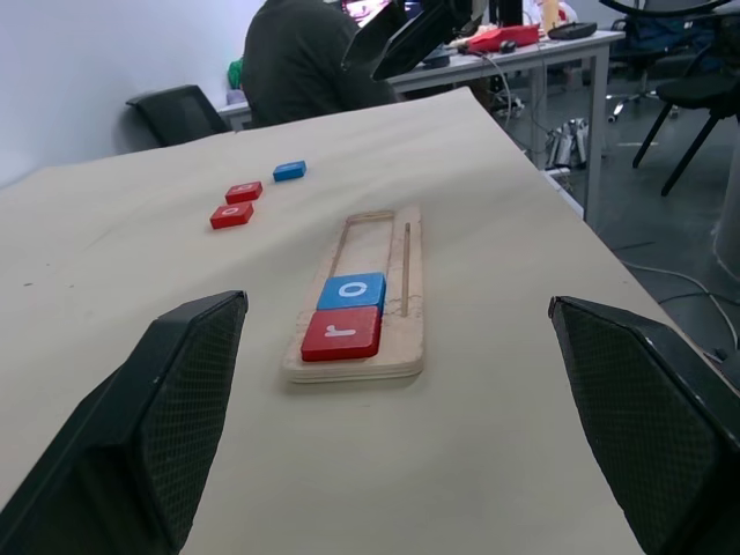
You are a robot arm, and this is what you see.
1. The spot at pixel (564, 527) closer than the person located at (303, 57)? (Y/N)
Y
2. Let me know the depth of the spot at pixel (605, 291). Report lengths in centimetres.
about 19.6 centimeters
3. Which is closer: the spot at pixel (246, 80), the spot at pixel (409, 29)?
the spot at pixel (409, 29)
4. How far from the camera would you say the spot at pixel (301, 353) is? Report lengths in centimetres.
about 18.6 centimeters
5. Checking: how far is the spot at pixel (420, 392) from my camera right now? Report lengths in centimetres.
about 16.4 centimeters
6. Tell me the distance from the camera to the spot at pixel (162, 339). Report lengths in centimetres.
about 7.0 centimeters
